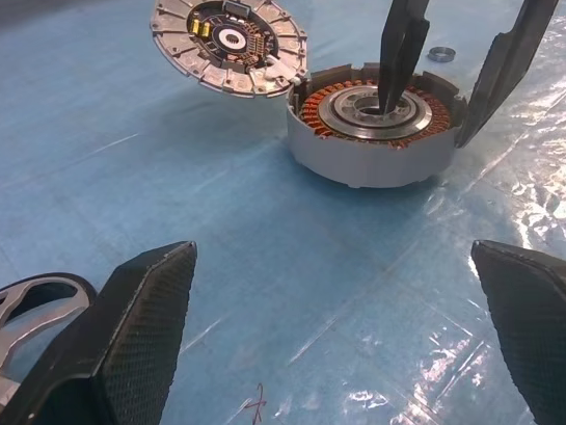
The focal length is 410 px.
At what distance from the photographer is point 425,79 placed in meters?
0.233

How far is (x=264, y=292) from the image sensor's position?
18.1 centimetres

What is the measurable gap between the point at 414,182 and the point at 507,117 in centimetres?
9.6

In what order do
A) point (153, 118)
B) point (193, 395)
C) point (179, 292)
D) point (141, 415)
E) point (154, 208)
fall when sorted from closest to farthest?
1. point (141, 415)
2. point (179, 292)
3. point (193, 395)
4. point (154, 208)
5. point (153, 118)

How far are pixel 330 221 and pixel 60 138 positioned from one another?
20.0 cm

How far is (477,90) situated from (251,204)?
0.121 m

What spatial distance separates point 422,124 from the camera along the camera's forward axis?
0.209 m

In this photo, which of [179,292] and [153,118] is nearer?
[179,292]

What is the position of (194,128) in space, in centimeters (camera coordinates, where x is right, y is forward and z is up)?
(-5.9, 27.7, 5.7)

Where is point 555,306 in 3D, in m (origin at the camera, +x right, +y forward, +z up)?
(0.047, 0.069, -0.016)

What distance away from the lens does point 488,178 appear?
227 millimetres

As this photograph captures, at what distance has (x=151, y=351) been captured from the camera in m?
0.074

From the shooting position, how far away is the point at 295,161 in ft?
0.805

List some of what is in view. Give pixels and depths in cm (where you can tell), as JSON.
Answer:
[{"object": "motor housing", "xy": [372, 148], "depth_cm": 19.3}, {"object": "small ring", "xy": [439, 54]}]

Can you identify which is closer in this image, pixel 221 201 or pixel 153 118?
pixel 221 201

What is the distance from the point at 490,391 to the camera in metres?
0.145

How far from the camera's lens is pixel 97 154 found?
0.871 feet

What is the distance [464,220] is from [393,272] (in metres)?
0.052
